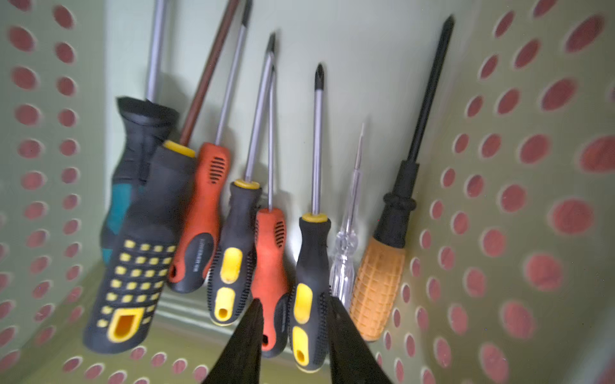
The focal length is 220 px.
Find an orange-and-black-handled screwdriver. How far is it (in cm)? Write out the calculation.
Location: (270, 283)
Endpoints: (270, 86), (270, 357)
Size in the image = 357 − 86 = 271 px
Physical size ≈ 14.3 cm
Distance = focal length × physical size / size in the image = 220 × 14.3 / 271 = 11.6 cm
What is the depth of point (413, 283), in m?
0.111
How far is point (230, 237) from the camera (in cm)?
12.0
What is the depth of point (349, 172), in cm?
12.3
